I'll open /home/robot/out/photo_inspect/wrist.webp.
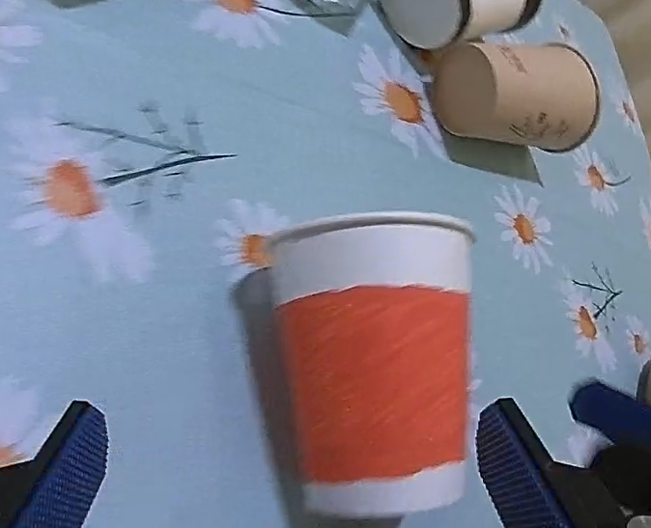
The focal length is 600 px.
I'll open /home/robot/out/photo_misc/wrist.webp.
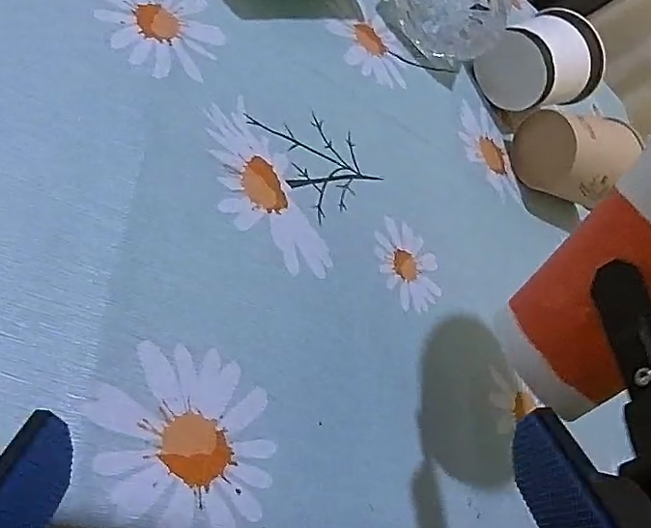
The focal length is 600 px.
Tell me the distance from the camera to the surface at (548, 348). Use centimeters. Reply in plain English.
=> Around 19.4 centimeters.
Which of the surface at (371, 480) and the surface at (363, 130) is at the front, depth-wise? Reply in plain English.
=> Going with the surface at (371, 480).
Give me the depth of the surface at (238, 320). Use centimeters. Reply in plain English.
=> Somewhere near 18.8 centimeters.
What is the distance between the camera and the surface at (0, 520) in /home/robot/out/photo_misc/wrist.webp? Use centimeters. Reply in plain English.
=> Roughly 7.7 centimeters.
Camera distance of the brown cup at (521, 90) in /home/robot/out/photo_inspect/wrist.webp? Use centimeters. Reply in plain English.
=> Its depth is about 29.2 centimeters.
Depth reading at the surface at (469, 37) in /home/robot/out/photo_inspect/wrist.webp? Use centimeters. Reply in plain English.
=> It's about 31.7 centimeters away.
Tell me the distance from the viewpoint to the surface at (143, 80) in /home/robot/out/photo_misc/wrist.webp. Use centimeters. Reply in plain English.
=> It's 19.5 centimeters away.
